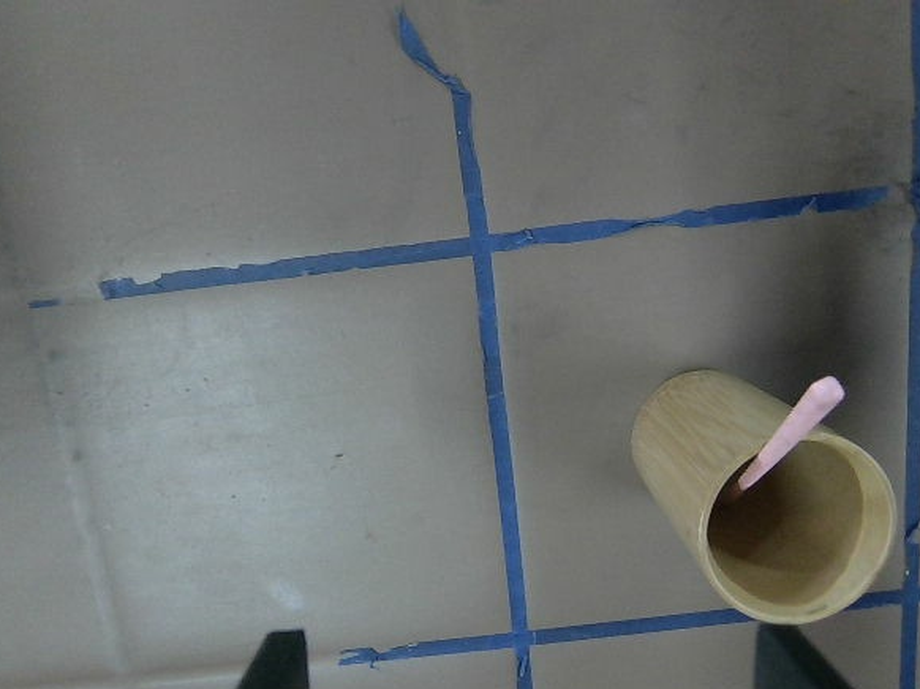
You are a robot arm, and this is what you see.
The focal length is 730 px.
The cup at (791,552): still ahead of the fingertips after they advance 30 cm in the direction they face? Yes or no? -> No
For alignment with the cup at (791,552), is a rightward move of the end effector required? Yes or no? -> Yes
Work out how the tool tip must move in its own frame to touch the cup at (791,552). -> Right: 13.7 cm; down: 4.0 cm; forward: 18.0 cm
